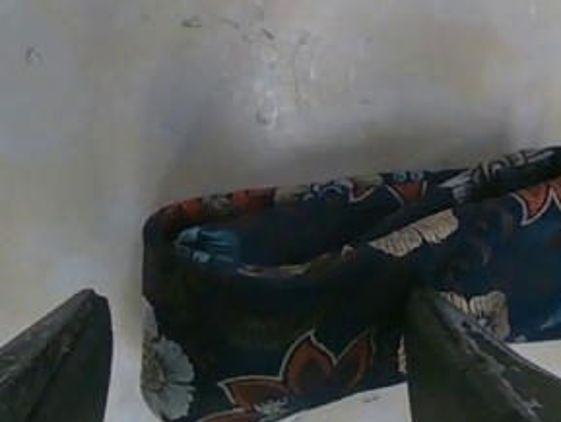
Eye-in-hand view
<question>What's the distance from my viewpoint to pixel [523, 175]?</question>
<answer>17.3 cm</answer>
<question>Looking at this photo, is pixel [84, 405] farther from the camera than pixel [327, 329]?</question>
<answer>Nope</answer>
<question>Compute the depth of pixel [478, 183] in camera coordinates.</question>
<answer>17.0 cm</answer>
